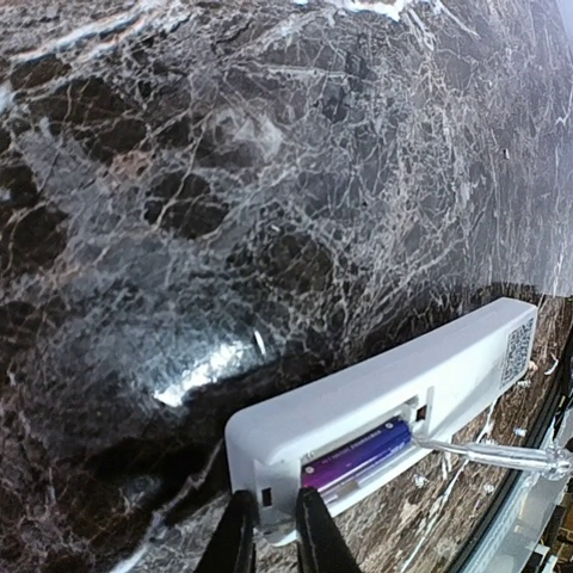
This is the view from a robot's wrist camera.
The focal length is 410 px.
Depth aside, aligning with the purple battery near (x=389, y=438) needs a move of 33 millimetres right and 3 millimetres up.
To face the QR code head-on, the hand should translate 105 millimetres right and 5 millimetres up.
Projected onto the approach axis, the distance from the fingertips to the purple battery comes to 20 millimetres.
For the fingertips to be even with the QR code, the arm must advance 67 millimetres.
